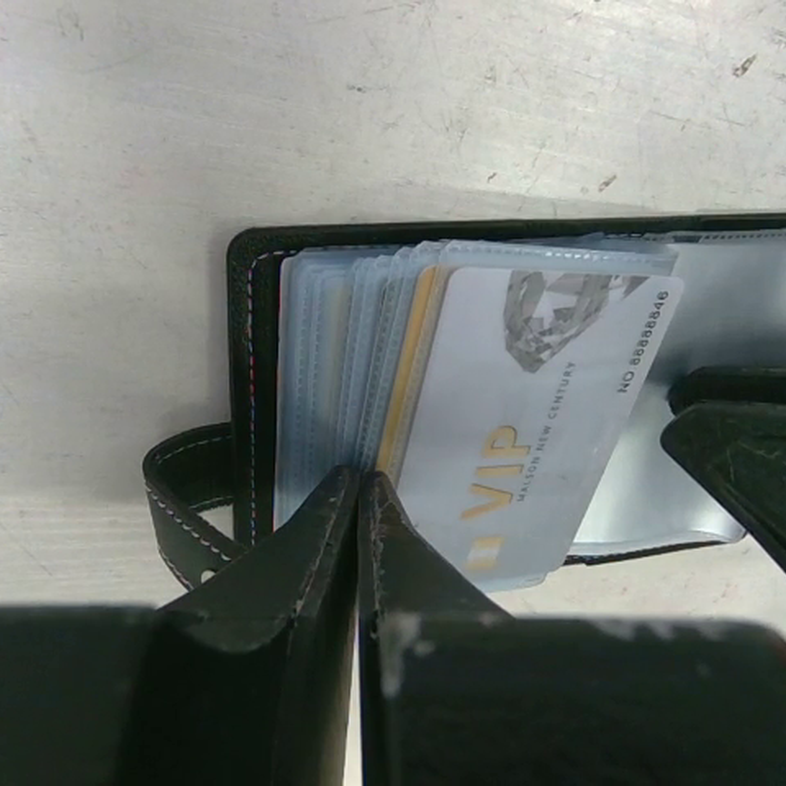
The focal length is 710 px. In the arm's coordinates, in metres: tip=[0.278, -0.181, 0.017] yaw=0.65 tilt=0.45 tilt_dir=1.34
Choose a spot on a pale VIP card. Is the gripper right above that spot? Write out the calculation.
Pale VIP card: at (547, 336)
Going straight down, the gripper lands at: (340, 447)
Gap right in the image: about 0.041 m
Gap up in the image: about 0.026 m
Image right, in the arm's axes = (cos(yaw), sin(yaw)) = (cos(0.65), sin(0.65)) = (0.796, 0.605)
Image up, in the arm's axes = (-sin(yaw), cos(yaw)) = (-0.605, 0.796)
Move = gap right * image right + gap up * image up = 0.041 * (0.796, 0.605) + 0.026 * (-0.605, 0.796) = (0.017, 0.046) m
Goal = tip + move = (0.278, -0.181) + (0.017, 0.046) = (0.295, -0.135) m
Length of the move = sqrt(0.017^2 + 0.046^2) = 0.049 m
Lined up (within 0.02 m)? 0.049 >= 0.02, so no
